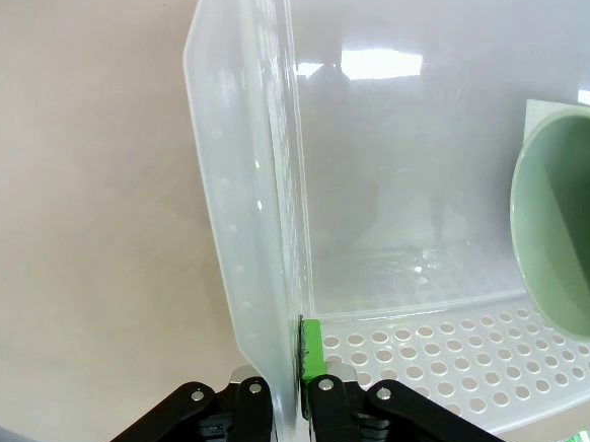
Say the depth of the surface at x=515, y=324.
167 millimeters

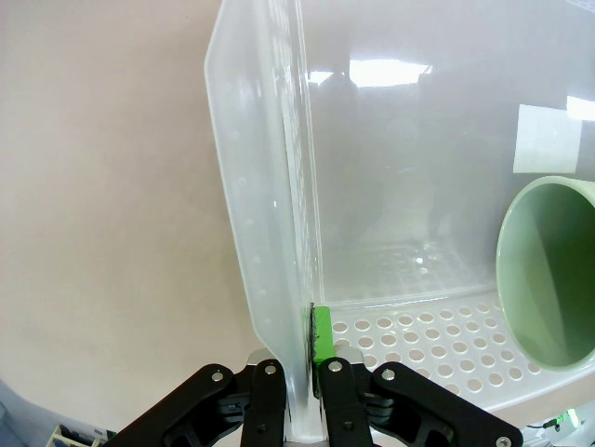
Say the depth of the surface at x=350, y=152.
157 millimeters

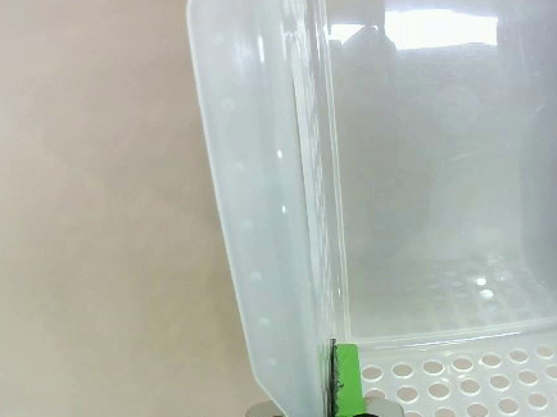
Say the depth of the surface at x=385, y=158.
178 millimeters

